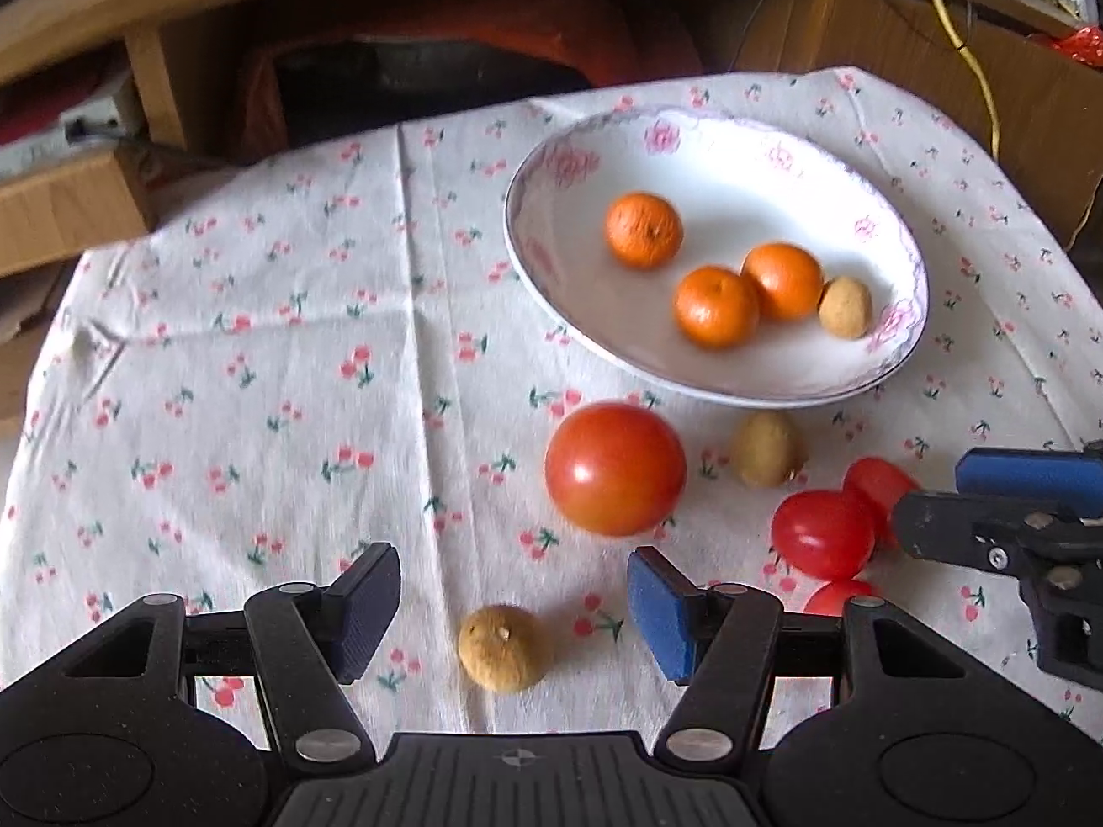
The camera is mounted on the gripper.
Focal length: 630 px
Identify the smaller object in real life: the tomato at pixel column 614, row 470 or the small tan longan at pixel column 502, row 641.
The small tan longan.
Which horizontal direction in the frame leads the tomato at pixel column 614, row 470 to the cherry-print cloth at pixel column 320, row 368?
Left.
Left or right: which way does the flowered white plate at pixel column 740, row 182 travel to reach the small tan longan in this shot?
Left.
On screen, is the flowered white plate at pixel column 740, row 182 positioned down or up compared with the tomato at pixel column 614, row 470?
Up.
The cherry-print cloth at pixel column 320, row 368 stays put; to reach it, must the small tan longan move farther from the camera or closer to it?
Farther.
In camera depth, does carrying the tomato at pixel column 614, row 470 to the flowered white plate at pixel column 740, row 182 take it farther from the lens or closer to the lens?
Farther.
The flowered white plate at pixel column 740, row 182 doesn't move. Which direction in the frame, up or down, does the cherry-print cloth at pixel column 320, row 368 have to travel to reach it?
Up.
